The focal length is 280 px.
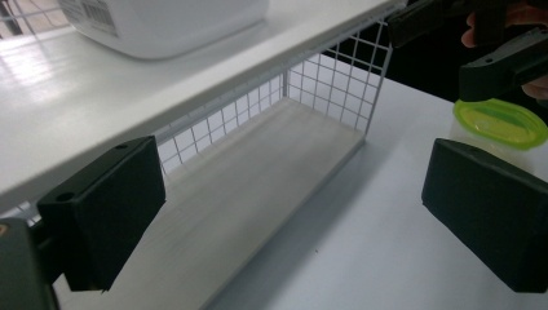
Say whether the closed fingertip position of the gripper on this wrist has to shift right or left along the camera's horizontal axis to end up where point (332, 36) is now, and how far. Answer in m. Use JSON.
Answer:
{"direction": "right", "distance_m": 0.034}

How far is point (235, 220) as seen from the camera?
0.30 meters

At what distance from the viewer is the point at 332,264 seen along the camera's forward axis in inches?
11.14

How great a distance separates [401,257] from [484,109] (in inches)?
9.56

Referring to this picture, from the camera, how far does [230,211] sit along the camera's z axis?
31.0cm

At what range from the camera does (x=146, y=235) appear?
0.29 metres

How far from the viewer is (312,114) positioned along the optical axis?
44.2 cm

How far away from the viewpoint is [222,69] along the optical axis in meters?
0.16

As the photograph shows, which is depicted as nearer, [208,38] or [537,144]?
[208,38]

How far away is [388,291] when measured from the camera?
0.868 ft

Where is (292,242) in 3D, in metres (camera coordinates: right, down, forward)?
(0.020, 0.093, 0.300)

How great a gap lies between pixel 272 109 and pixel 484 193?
0.40 metres

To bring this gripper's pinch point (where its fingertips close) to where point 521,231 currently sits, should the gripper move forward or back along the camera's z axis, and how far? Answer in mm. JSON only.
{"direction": "back", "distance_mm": 50}

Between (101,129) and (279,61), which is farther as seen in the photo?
(279,61)

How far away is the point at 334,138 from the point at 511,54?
10.11 inches

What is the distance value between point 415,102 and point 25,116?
52.7cm

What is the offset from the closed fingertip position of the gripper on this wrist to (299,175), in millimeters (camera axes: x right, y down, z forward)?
(21, 23, 237)

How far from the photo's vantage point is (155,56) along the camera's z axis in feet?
0.53

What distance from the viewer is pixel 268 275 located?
0.899 ft

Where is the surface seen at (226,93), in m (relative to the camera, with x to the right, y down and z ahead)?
(-0.026, -0.033, 0.152)

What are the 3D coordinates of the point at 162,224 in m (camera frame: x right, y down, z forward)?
(-0.119, 0.073, 0.297)

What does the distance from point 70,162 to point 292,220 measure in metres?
0.24

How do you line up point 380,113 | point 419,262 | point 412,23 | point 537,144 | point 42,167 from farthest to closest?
point 380,113 → point 537,144 → point 419,262 → point 412,23 → point 42,167

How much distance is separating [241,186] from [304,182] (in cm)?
7.6

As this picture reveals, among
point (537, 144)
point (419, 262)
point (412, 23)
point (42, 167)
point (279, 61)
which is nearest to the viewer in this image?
point (42, 167)

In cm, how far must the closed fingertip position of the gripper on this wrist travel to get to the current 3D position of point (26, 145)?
10.9
